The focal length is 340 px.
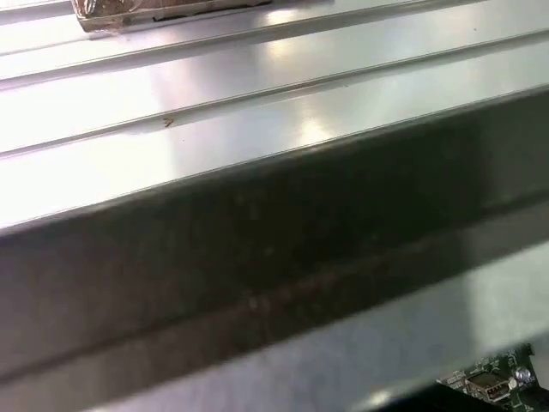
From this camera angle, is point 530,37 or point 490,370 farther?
point 530,37

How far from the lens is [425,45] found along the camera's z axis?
0.746ft

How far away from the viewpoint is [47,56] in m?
0.190

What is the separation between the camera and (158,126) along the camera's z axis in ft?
0.646

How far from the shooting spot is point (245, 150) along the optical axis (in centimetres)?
20.1

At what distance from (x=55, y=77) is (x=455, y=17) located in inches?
10.24

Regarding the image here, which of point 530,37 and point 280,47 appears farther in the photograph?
point 530,37

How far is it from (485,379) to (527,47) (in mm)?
225

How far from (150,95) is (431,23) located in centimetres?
19.2

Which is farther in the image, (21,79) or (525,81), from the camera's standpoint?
(525,81)

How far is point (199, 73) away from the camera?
204 mm

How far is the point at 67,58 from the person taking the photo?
19.2 cm

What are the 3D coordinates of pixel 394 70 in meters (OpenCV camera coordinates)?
(0.080, -0.091, 0.221)

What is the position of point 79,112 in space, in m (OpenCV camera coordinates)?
(-0.109, -0.055, 0.190)

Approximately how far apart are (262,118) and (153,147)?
0.066 metres

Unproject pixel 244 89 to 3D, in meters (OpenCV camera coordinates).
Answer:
(-0.017, -0.073, 0.206)

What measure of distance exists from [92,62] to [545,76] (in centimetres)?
29.9

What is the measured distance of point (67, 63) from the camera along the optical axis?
0.630 feet

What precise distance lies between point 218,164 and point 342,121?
0.081 m

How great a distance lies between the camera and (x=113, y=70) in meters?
0.196

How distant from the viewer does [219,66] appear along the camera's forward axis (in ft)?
0.677
